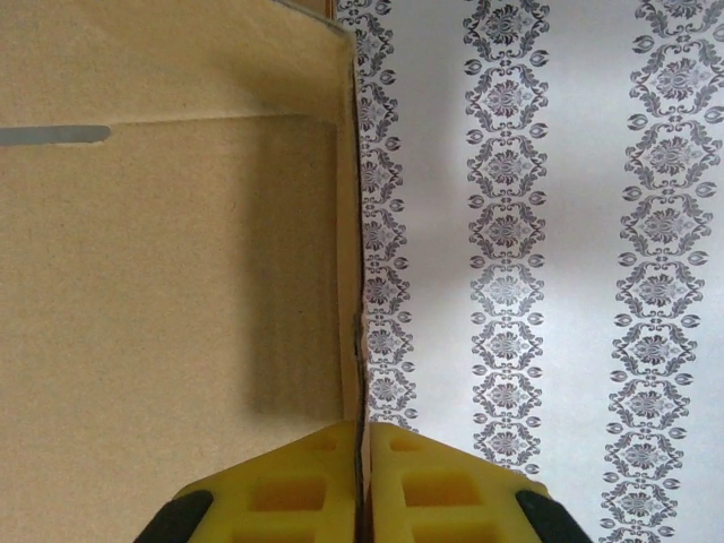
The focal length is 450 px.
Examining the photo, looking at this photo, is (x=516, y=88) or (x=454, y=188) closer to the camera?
(x=516, y=88)

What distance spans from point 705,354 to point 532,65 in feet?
1.014

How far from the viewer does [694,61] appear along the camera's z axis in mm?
350

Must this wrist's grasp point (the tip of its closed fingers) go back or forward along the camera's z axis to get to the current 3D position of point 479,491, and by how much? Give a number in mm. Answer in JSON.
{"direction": "back", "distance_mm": 26}

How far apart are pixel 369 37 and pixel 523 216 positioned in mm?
219

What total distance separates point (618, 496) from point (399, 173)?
41.3cm

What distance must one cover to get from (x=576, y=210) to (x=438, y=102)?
16.1cm

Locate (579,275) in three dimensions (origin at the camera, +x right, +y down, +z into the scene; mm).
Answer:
(206, -1, 419)

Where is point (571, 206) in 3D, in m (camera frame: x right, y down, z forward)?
(0.191, -0.064, 0.404)

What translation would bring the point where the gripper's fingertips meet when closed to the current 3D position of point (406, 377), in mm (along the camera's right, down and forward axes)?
(49, 78, 406)

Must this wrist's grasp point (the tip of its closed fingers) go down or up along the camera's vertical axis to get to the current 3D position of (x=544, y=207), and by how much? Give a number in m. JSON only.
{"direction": "up", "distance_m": 0.099}

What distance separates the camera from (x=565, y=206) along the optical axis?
0.406m

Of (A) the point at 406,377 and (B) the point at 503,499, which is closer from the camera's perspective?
(B) the point at 503,499

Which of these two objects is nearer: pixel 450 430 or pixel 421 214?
pixel 421 214

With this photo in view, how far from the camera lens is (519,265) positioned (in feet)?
1.417

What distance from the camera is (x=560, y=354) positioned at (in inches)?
17.56

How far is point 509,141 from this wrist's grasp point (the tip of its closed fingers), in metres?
0.372

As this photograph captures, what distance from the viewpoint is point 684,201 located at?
1.243 ft

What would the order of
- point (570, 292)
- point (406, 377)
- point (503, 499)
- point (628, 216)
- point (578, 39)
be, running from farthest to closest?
point (406, 377)
point (570, 292)
point (628, 216)
point (578, 39)
point (503, 499)

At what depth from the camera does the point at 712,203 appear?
374 millimetres

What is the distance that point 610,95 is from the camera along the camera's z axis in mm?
372

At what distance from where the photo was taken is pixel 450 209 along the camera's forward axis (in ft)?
1.425

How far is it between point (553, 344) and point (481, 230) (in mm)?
137

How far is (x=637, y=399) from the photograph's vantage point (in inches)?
17.24

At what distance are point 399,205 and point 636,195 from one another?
0.694 ft

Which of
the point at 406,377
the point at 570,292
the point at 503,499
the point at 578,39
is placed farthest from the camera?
the point at 406,377

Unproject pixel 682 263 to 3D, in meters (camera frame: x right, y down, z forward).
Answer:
(0.286, -0.012, 0.393)
